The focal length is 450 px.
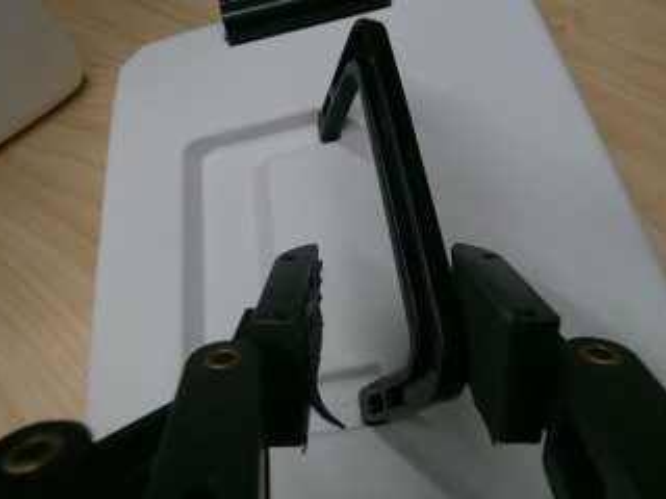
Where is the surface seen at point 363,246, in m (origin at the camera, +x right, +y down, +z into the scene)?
(0.010, -0.001, 0.144)

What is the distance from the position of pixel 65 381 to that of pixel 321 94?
14.5 centimetres

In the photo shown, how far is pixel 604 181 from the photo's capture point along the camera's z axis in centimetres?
14.0

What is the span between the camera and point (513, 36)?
168 millimetres

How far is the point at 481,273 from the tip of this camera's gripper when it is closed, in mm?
35

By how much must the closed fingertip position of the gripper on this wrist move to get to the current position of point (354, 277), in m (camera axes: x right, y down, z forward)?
(-0.006, 0.002, 0.029)

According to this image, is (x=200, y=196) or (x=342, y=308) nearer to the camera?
(x=342, y=308)

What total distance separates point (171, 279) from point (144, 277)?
10 mm

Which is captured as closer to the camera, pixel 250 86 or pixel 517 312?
pixel 517 312

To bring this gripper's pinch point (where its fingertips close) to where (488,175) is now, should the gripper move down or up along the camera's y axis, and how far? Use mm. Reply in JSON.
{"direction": "up", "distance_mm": 31}

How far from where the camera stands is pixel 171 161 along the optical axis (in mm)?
172

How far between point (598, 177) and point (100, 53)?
0.814ft

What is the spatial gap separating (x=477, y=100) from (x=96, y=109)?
0.184 metres

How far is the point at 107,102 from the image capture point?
229mm

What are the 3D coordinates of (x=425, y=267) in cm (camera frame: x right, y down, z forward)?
(1.7, 0.3, 8.2)

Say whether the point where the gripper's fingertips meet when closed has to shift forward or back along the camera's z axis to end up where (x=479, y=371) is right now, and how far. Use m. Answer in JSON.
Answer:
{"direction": "back", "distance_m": 0.034}

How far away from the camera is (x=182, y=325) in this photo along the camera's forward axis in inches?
5.74

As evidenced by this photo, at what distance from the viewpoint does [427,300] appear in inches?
3.25

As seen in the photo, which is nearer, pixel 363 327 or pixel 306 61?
pixel 363 327

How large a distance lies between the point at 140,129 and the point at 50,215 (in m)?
0.066

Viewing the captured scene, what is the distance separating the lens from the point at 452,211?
0.147 m

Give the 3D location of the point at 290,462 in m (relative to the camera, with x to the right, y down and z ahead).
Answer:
(-0.010, 0.051, 0.109)

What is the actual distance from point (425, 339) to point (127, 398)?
0.102 m

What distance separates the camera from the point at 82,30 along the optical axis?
257 millimetres

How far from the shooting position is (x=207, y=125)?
0.577 feet

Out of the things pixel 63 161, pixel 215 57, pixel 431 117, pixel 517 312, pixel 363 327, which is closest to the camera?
pixel 517 312

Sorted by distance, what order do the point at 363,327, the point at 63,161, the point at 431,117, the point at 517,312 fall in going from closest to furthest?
the point at 517,312
the point at 363,327
the point at 431,117
the point at 63,161
